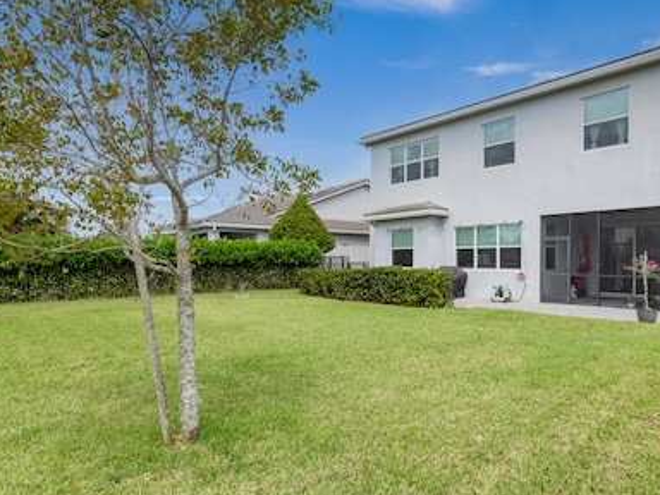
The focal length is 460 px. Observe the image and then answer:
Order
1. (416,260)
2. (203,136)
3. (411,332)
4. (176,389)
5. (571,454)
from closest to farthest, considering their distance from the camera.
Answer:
(571,454) < (203,136) < (176,389) < (411,332) < (416,260)

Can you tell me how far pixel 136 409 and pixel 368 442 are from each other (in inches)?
97.2

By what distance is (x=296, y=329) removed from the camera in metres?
9.35

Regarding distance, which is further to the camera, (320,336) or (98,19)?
(320,336)

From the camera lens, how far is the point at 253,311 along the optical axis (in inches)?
487

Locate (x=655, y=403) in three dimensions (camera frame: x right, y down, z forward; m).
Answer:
(3.25, 1.56, 4.17)

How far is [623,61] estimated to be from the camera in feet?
33.9

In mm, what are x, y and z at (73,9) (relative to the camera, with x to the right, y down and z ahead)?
(-1837, -1748, 3711)

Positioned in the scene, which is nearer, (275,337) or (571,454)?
(571,454)

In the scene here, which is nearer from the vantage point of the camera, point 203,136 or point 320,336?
point 203,136

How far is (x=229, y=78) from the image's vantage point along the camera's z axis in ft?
14.1

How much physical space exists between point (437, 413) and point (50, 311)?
476 inches

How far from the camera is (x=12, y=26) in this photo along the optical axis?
3.73 meters

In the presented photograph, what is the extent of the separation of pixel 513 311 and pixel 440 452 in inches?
328

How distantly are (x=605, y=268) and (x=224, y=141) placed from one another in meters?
15.2

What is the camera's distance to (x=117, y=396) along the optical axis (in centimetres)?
539

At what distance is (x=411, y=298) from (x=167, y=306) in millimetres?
7217

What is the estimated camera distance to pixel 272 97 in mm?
4556

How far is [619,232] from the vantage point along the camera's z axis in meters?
14.8

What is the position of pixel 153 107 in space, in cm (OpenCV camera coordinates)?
(-136, -112, 395)

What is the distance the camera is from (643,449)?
3.24m

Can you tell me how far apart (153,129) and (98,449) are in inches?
99.8

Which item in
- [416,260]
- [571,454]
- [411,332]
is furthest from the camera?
[416,260]
